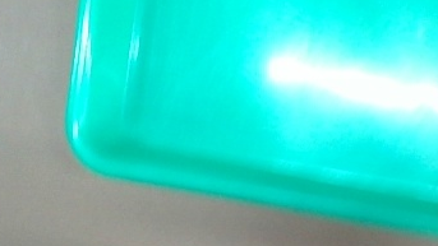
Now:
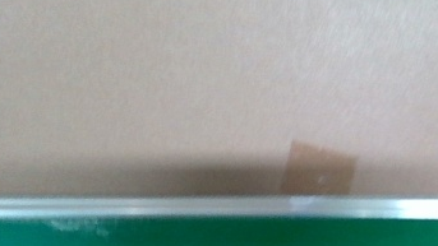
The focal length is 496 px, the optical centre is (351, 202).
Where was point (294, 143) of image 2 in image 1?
out of view
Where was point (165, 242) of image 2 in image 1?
out of view
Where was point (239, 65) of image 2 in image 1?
[15, 211]
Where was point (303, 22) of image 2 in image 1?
[57, 191]
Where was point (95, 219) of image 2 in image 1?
out of view
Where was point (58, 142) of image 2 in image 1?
out of view
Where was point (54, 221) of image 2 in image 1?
out of view
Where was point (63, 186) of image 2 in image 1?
out of view
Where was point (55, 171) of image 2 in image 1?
out of view
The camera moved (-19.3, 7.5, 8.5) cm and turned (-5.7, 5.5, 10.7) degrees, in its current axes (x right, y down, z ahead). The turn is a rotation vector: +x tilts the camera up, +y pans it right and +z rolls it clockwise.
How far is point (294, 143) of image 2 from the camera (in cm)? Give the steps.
In image 1: out of view, so can't triangulate
Estimated depth: about 21.2 cm
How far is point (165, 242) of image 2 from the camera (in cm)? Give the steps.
In image 1: out of view, so can't triangulate
Estimated depth: about 14.9 cm
